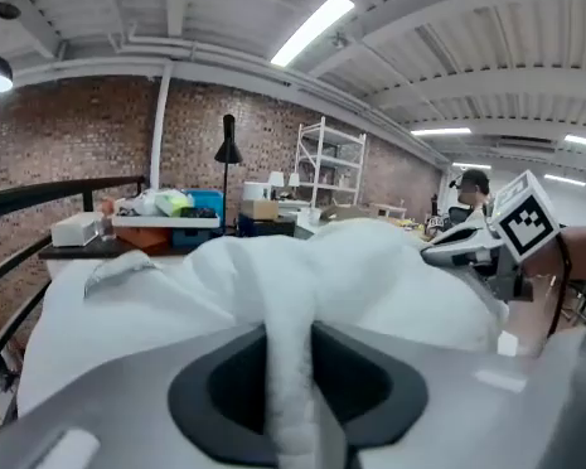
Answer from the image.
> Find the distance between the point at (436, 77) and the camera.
1.99 m.
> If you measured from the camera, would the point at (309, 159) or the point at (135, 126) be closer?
The point at (135, 126).
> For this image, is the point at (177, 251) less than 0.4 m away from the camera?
No.
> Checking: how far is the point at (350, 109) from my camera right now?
3.20 m.
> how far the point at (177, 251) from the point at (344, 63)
3.33 m.
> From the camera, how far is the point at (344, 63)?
2.24 m.
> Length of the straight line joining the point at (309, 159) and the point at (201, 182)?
1.76 m.
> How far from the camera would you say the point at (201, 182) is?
2.52 m.
